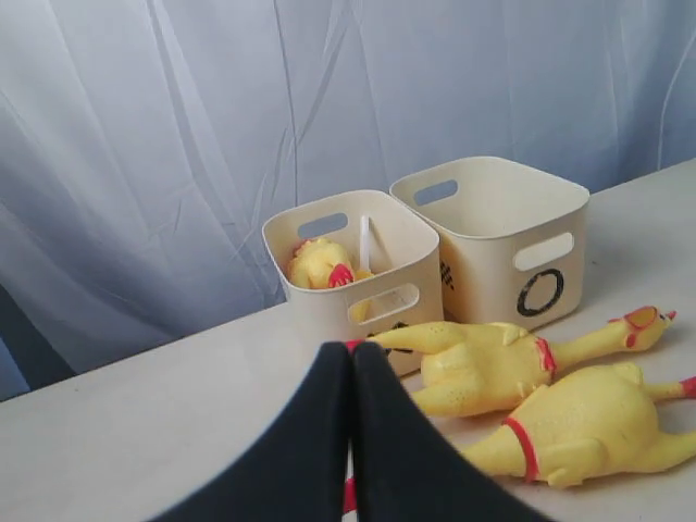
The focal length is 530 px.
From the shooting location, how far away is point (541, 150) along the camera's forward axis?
104.2cm

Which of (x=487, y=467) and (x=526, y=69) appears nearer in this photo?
(x=487, y=467)

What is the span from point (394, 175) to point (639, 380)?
57.9cm

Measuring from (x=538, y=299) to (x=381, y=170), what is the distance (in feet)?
1.346

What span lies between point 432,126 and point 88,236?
0.606 meters

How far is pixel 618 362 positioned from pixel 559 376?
69 millimetres

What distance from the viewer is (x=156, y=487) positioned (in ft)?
1.768

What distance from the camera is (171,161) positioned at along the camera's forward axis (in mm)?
834

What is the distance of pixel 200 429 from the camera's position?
601mm

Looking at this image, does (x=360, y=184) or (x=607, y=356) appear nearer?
(x=607, y=356)

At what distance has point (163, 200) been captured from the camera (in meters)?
0.861

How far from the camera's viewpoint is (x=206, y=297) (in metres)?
0.963

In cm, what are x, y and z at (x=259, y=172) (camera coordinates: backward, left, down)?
(-87.7, 14.3, -10.6)

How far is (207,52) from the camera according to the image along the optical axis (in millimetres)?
780

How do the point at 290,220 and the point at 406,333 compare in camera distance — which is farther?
the point at 290,220

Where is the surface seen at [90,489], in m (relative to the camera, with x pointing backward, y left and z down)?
(-0.552, 0.261, 0.258)

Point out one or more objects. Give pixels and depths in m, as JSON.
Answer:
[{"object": "smaller chicken", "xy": [318, 264], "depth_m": 0.658}]

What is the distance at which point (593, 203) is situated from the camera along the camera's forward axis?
0.920 metres
